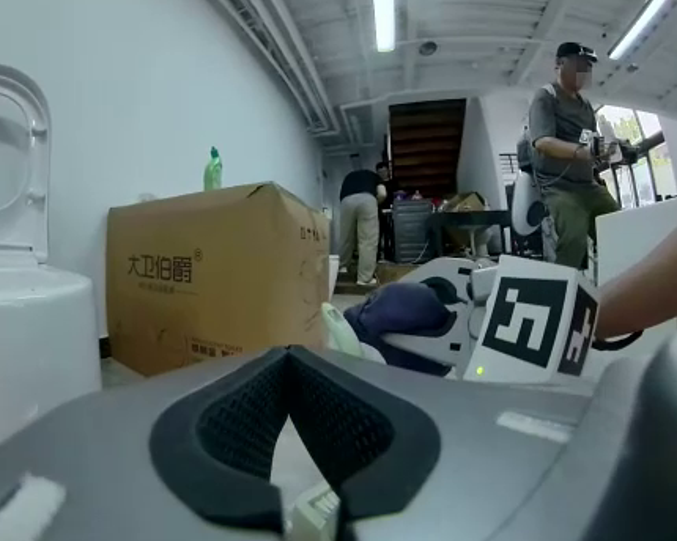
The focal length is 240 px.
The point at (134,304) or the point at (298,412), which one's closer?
point at (298,412)
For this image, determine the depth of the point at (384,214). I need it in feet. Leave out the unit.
11.3
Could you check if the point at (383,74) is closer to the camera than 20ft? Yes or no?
yes
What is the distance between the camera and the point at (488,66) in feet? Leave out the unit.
7.8
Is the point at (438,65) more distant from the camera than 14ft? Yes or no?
no
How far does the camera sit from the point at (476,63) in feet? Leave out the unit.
7.7
